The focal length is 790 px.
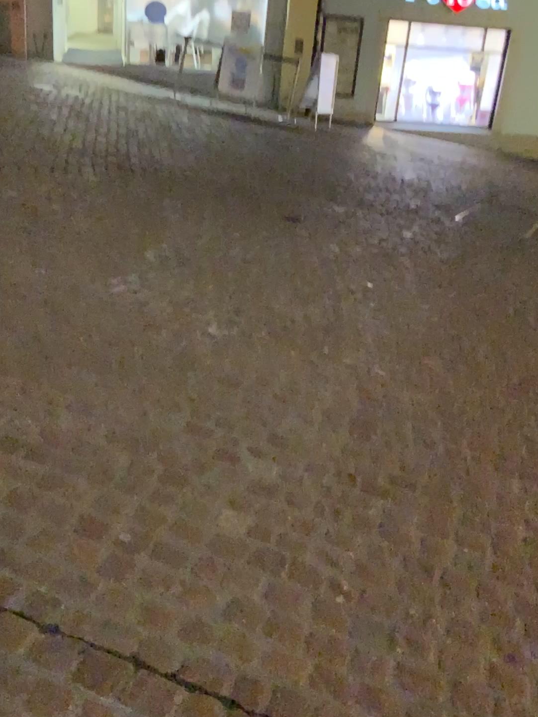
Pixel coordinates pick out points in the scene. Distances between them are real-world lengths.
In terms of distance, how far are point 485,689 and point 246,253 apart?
3.14m

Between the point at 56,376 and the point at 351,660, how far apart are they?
151cm

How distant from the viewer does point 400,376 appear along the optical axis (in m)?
3.35

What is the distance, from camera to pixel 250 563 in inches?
80.8

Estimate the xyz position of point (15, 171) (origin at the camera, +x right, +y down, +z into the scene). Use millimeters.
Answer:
(-1574, -1160, 4803)

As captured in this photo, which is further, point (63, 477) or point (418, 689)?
point (63, 477)

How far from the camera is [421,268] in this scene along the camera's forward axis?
16.2 ft

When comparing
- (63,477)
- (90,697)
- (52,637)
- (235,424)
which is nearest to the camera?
(90,697)

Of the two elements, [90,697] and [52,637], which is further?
[52,637]

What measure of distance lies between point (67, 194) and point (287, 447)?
108 inches

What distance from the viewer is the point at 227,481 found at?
2.39m

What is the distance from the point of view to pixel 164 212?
15.8ft

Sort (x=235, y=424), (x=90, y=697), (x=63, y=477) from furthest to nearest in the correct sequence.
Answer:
1. (x=235, y=424)
2. (x=63, y=477)
3. (x=90, y=697)

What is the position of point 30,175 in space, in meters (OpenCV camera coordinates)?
(-1.48, -1.14, 4.80)

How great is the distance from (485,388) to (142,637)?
212 cm

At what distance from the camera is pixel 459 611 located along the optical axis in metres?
2.03

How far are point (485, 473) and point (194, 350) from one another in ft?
4.02

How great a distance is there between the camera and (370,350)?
11.7ft

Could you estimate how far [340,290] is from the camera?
4288 millimetres

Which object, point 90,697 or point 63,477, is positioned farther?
point 63,477

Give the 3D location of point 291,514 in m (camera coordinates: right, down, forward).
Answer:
(0.06, 0.45, 2.29)

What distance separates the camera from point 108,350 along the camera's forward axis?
308 cm

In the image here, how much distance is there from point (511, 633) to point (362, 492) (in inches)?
24.5
